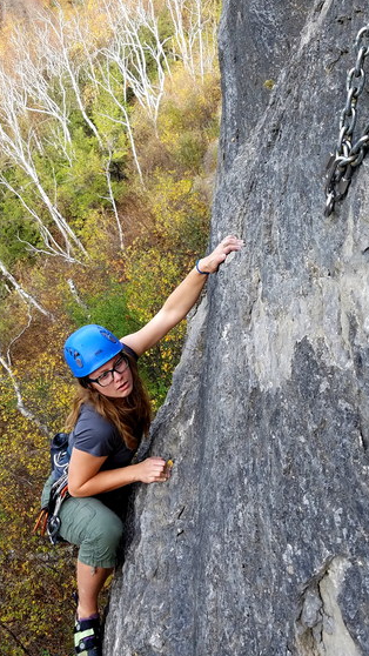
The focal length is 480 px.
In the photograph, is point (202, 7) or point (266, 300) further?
point (202, 7)

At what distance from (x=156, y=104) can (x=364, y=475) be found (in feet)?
101

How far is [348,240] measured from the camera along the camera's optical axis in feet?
7.63

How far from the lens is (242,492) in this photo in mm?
3074

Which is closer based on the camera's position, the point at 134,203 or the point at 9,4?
the point at 134,203

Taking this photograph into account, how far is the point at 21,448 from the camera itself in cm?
1466

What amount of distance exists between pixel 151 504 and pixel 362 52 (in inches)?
138

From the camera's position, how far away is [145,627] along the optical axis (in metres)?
3.73

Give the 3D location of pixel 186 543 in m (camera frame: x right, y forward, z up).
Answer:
(0.01, 3.85, -1.72)

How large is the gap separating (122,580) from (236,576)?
5.49 ft

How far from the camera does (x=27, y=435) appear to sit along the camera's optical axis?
1539 cm

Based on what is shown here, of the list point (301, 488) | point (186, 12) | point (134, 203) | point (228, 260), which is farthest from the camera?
point (186, 12)

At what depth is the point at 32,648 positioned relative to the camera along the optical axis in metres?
9.43

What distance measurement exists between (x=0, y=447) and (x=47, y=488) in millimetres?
13413

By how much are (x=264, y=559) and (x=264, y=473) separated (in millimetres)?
473

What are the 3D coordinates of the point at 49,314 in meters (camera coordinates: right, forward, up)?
(-6.80, 24.21, 0.67)

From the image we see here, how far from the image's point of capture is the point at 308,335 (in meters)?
2.61

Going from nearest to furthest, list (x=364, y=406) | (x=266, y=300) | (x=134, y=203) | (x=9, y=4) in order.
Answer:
1. (x=364, y=406)
2. (x=266, y=300)
3. (x=134, y=203)
4. (x=9, y=4)

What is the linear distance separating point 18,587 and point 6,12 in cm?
7598

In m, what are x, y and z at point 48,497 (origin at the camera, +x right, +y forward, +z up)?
(-1.15, 4.04, -1.44)

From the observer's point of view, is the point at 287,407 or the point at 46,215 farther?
the point at 46,215

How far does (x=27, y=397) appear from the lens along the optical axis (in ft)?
57.4

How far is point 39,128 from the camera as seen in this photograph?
3617 centimetres
